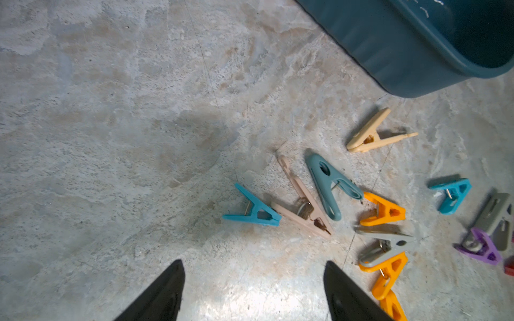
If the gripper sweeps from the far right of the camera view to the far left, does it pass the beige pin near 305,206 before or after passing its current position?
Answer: before
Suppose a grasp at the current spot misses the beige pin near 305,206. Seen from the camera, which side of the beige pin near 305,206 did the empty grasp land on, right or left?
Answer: left
